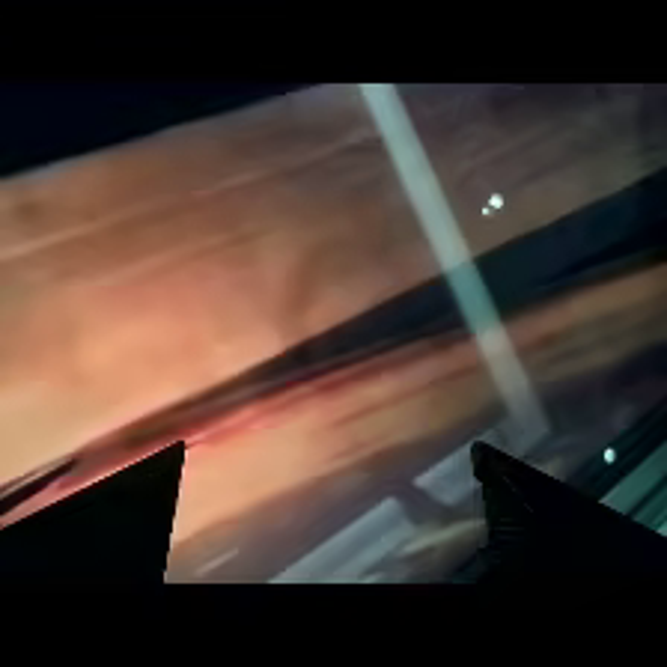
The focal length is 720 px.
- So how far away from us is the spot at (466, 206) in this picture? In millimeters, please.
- 532 mm, roughly.
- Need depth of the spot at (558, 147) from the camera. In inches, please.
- About 23.1 in from the camera.
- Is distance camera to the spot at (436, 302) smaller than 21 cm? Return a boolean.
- False
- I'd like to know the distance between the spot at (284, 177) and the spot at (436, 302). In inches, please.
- Roughly 5.4 in in a straight line.
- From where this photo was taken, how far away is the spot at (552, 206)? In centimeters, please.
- 57.3 cm or so.
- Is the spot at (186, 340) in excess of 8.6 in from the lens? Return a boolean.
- True
